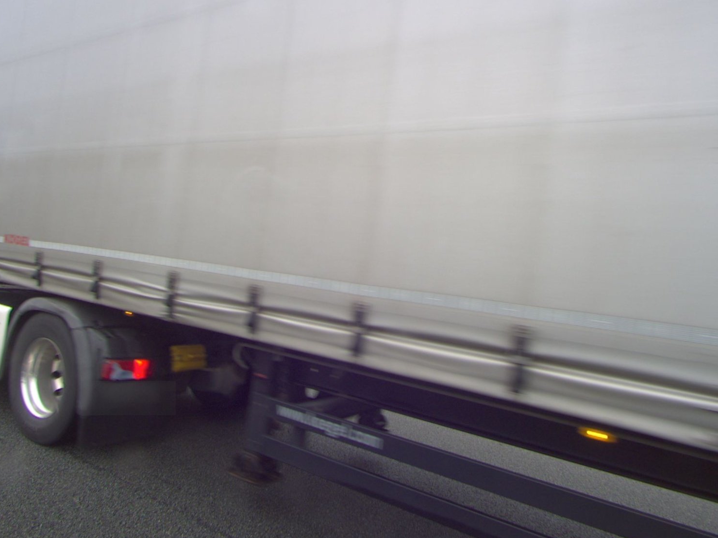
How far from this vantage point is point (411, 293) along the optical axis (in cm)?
204

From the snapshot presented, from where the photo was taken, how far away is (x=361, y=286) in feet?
7.05

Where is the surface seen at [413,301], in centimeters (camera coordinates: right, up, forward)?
(23, -13, 202)

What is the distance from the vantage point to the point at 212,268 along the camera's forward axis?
2637mm

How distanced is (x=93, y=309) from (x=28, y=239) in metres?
0.91

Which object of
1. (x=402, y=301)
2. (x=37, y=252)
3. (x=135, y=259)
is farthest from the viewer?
(x=37, y=252)

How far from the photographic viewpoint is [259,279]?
244cm

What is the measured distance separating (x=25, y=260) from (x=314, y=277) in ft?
9.20

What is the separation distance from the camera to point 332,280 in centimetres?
226

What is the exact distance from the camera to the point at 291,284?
2355 millimetres

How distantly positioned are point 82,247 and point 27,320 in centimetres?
109

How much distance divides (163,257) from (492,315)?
1953 mm

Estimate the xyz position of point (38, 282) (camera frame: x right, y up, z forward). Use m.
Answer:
(-2.52, -0.10, 3.70)

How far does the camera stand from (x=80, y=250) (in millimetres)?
3367

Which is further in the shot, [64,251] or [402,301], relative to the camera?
[64,251]

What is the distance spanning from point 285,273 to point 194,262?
644 millimetres

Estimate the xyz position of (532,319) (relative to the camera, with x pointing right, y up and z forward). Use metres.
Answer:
(0.65, -0.18, 1.80)

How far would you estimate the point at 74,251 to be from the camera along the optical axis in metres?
3.42

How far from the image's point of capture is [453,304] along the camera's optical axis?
196 centimetres

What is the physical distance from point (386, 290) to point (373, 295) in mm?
60

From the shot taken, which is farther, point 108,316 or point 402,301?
point 108,316

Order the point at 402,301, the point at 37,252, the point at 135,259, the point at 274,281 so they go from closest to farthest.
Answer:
the point at 402,301
the point at 274,281
the point at 135,259
the point at 37,252

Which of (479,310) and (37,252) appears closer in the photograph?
(479,310)
